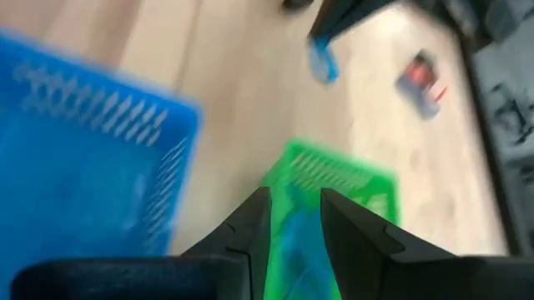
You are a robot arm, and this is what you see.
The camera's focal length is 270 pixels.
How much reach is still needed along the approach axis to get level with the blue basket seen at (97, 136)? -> Around 7 cm forward.
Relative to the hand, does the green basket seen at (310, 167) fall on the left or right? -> Going by the photo, right.
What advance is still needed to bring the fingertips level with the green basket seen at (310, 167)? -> Something like 10 cm.
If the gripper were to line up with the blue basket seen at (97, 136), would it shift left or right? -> Left, no doubt.
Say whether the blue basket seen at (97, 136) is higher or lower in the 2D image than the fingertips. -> The blue basket seen at (97, 136) is higher in the 2D image.
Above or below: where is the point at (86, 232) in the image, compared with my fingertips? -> In the image, the point at (86, 232) is below the fingertips.
